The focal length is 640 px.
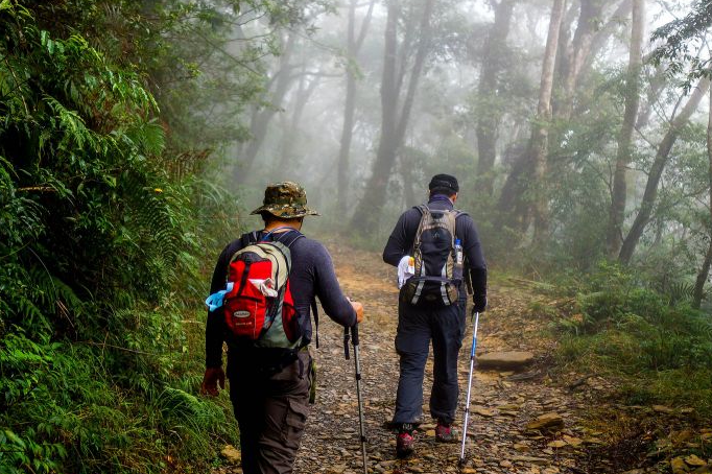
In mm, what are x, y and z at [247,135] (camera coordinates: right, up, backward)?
(-2747, 2571, -16183)

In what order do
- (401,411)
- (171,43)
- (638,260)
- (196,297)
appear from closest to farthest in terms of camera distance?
(401,411) → (196,297) → (171,43) → (638,260)

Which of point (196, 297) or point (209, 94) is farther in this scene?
point (209, 94)

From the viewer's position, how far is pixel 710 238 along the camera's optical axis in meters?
15.5

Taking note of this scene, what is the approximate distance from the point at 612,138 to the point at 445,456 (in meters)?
14.9

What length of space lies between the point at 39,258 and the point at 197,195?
3.75 metres

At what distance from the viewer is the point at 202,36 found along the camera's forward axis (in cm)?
1084

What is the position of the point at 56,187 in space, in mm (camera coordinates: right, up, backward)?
(-2161, 356, -4558)

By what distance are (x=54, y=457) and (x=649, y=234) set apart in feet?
64.8

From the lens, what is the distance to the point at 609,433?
6.22 metres

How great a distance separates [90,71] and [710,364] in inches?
296

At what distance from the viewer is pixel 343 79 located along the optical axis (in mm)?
42798

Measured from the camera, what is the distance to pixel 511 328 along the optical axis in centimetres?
1105

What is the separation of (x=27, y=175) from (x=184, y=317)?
8.80 ft

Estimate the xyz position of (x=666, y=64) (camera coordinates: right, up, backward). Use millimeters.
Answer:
(9531, 5292, -20057)

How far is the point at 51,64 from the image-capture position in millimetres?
4666

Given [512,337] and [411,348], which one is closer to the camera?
[411,348]

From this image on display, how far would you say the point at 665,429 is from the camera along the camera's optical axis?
19.5 feet

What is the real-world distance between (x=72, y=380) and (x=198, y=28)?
7172mm

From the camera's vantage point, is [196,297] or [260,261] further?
[196,297]

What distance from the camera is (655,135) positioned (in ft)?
81.8

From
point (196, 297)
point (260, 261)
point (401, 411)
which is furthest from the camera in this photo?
point (196, 297)

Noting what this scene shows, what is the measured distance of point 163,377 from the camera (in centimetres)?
537
